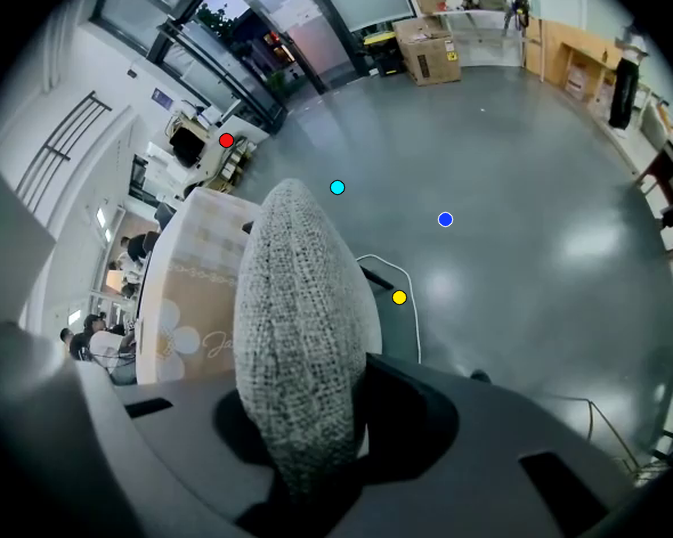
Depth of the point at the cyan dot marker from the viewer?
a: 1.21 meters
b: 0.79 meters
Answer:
a
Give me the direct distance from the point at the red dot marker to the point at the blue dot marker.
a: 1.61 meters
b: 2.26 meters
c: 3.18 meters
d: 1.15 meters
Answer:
c
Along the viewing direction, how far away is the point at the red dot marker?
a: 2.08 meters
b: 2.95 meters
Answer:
a
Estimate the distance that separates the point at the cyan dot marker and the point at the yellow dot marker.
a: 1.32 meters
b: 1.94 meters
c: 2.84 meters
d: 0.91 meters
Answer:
d
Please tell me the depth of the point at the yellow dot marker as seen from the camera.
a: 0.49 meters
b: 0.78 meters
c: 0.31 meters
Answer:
b
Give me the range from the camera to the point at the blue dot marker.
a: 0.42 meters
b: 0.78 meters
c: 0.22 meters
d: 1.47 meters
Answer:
b
